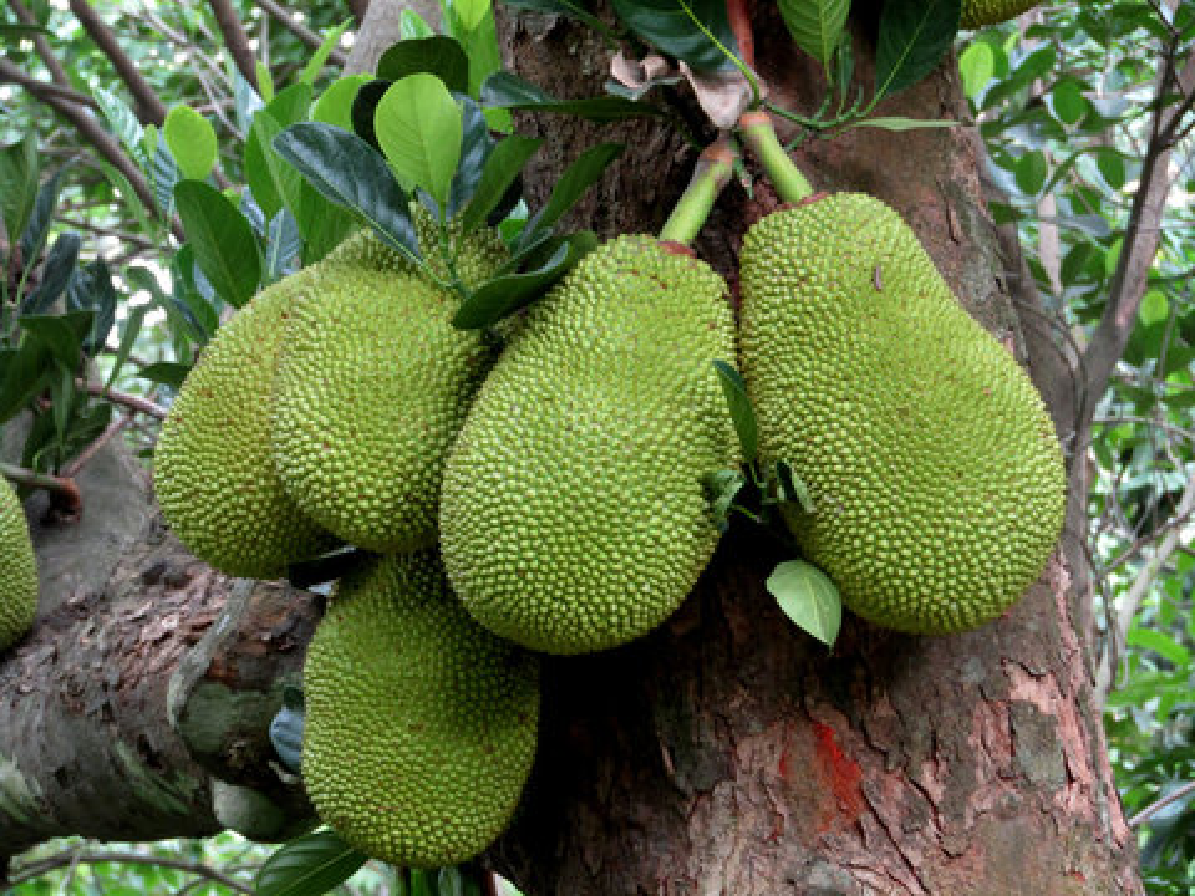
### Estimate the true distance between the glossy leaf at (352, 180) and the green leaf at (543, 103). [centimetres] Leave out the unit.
16.3

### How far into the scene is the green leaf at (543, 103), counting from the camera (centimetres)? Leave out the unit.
153.5

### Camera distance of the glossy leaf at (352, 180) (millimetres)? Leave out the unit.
1523

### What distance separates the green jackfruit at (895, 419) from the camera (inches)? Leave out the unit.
53.3

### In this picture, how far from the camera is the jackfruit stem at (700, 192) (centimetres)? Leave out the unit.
149.4

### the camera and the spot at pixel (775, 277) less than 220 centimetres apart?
yes

